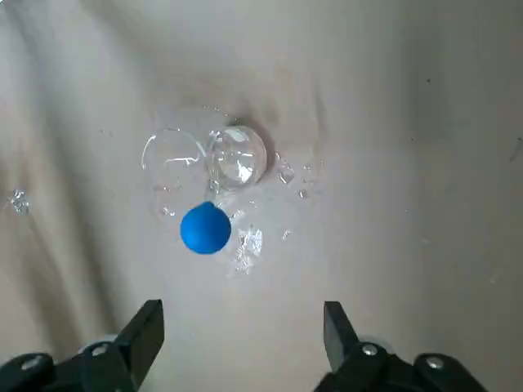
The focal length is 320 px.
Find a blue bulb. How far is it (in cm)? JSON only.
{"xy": [206, 224], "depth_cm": 20.7}
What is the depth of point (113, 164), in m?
0.538
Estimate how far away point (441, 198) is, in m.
0.318
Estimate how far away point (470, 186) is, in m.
0.304
